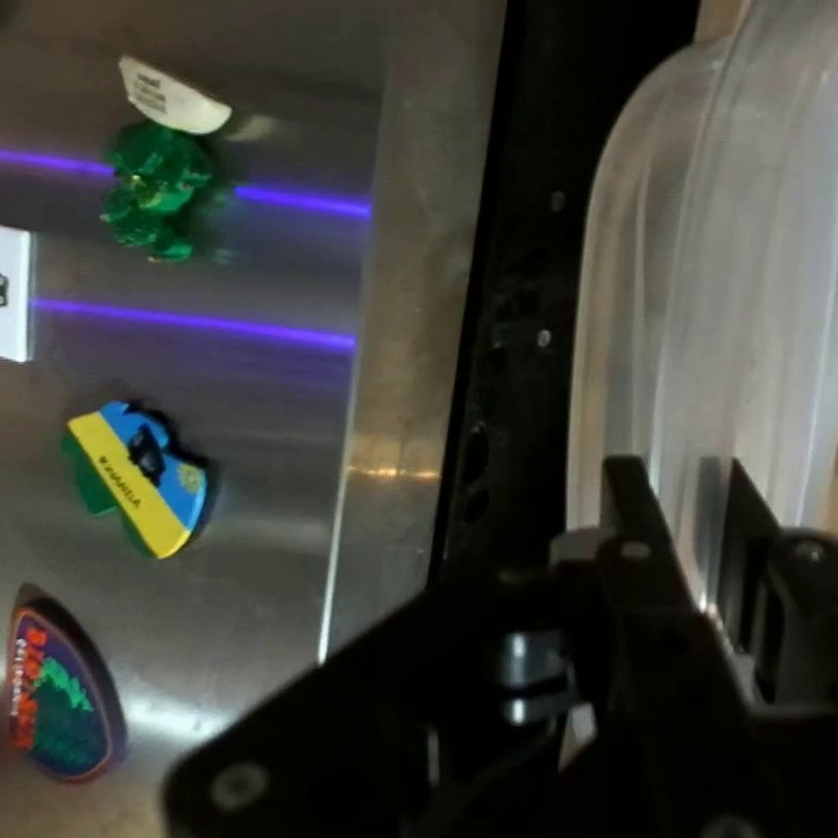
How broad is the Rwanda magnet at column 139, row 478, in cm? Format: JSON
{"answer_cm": 6.4}
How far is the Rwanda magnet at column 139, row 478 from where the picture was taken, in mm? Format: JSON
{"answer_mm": 318}
